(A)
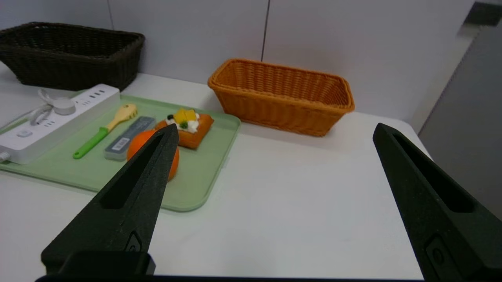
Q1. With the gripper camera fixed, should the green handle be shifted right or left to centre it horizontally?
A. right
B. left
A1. A

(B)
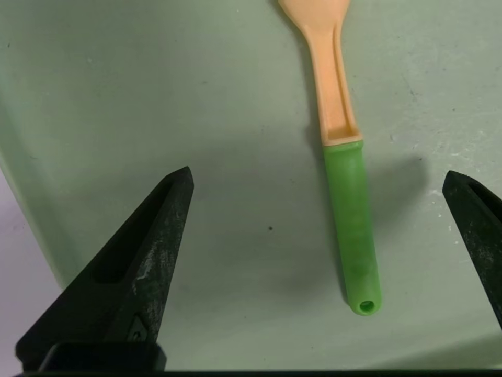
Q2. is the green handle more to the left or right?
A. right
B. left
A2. A

